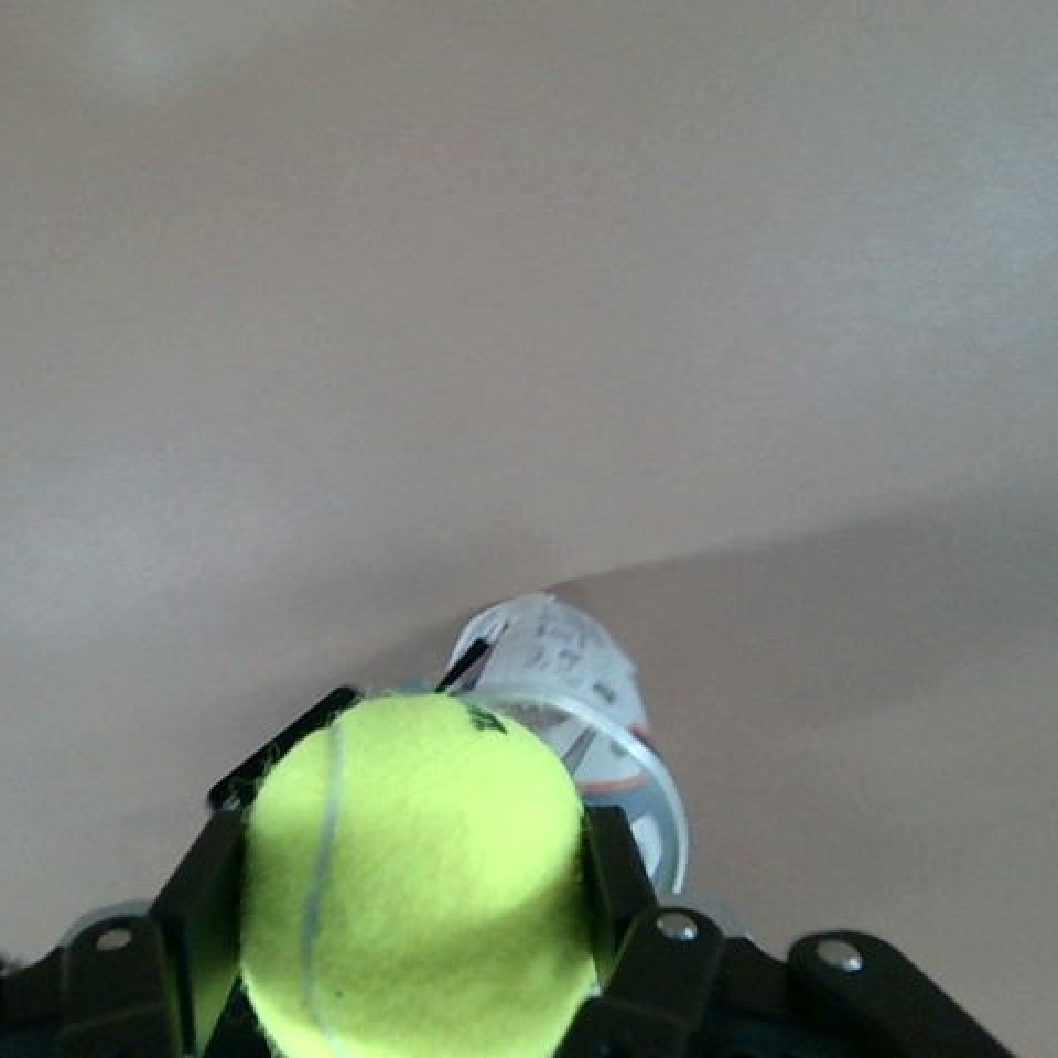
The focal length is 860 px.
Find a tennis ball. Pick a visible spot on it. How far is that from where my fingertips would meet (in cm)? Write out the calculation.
Where the fingertips would meet: pixel (418, 843), depth ≈ 16.4 cm
Tennis ball: pixel (413, 915), depth ≈ 12.1 cm
Forward = object depth − fingertip depth = 12.1 − 16.4 = -4.3 cm
Right of the fingertips ≈ 0.2 cm
Down from the fingertips ≈ -0.5 cm
Total distance = √(forward² + right² + down²) = √((-4.3)² + 0.2² + (-0.5)²) = 4.3 cm
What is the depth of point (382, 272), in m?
0.398
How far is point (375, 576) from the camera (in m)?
0.415
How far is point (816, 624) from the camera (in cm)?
37.7
